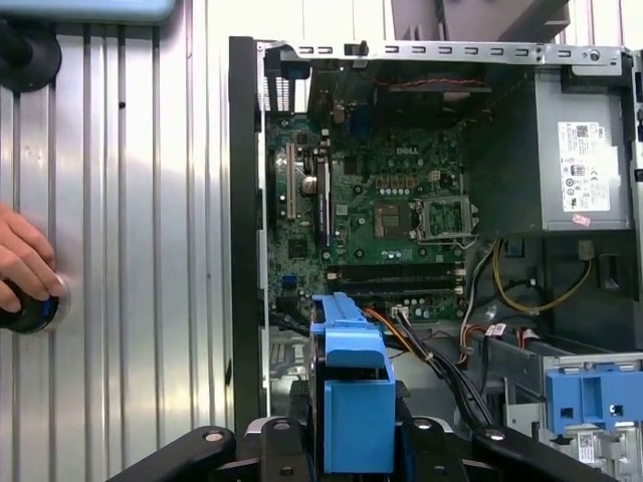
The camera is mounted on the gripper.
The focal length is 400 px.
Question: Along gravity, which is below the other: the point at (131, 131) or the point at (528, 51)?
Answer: The point at (131, 131)

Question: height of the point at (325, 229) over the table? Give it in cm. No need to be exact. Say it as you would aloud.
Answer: Nine centimetres

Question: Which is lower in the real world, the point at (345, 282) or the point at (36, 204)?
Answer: The point at (36, 204)

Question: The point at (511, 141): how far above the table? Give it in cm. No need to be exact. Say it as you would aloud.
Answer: Twelve centimetres

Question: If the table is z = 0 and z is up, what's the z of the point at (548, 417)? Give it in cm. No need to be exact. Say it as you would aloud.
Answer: Sixteen centimetres

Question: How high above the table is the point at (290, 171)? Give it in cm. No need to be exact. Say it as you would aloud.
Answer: Three centimetres

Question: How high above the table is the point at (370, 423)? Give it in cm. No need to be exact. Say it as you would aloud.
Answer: Thirty-seven centimetres

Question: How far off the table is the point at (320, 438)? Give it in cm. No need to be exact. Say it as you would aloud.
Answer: Thirty-six centimetres

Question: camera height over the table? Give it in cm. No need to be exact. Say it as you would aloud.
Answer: Forty-eight centimetres

